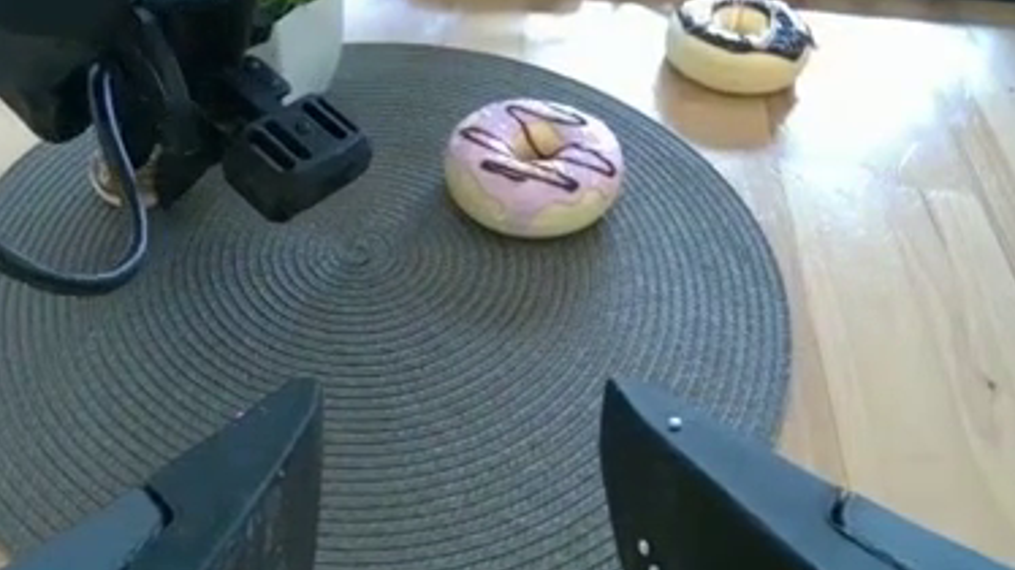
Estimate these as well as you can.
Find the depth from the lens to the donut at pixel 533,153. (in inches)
16.2 inches
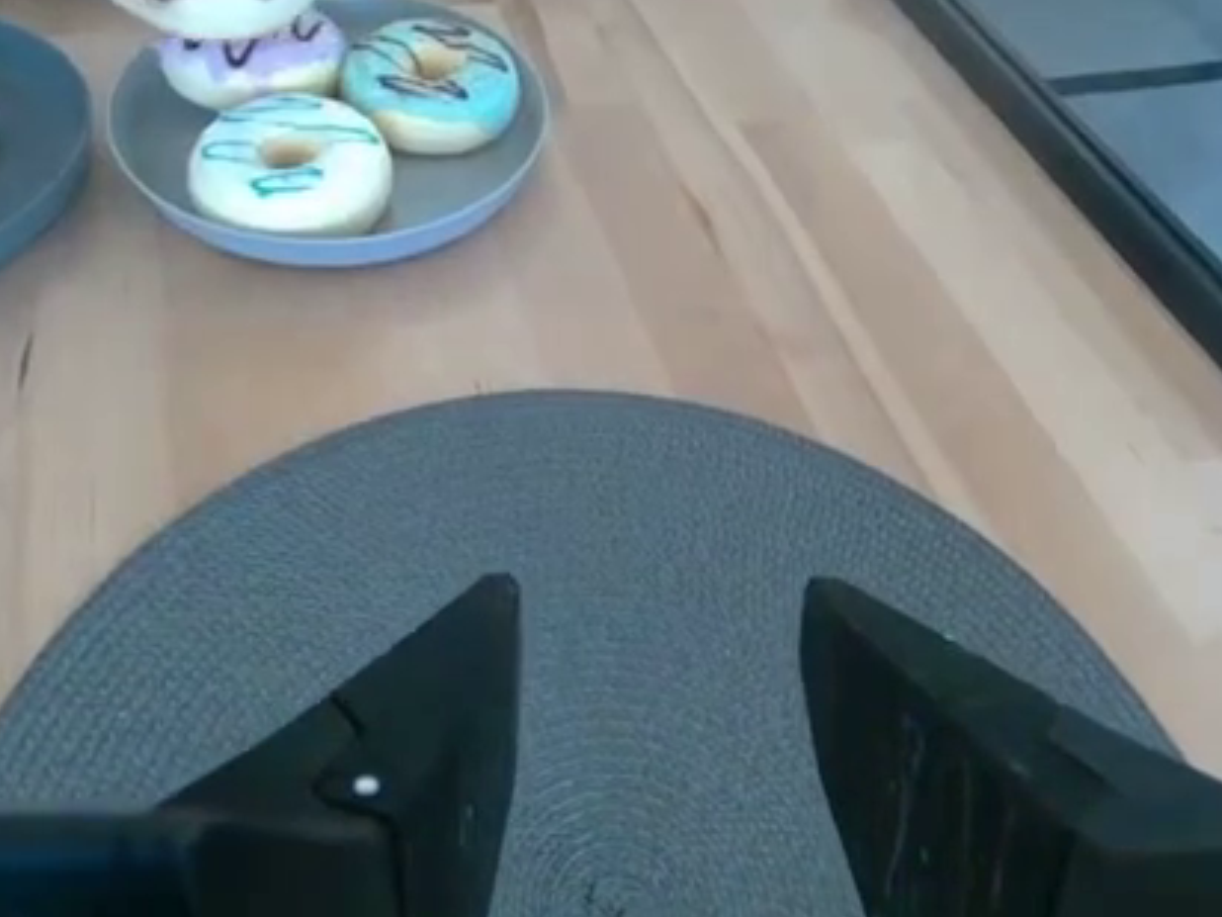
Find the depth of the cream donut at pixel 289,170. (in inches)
15.2 inches
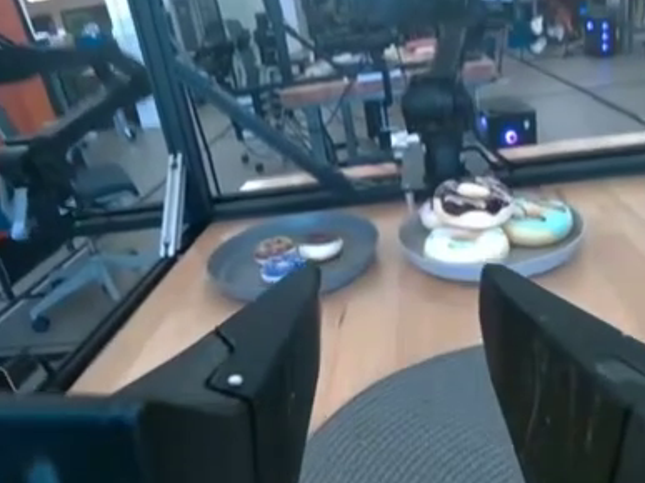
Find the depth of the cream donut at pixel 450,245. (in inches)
20.6 inches
